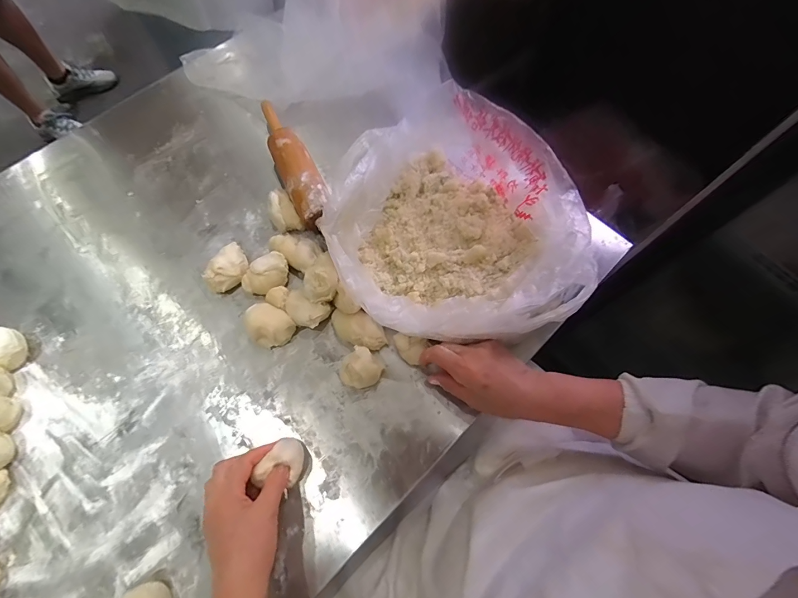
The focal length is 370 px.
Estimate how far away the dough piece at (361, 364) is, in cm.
45.7
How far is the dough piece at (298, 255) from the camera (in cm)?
52.4
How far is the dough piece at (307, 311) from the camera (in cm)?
48.7
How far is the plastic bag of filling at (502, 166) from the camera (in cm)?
46.7
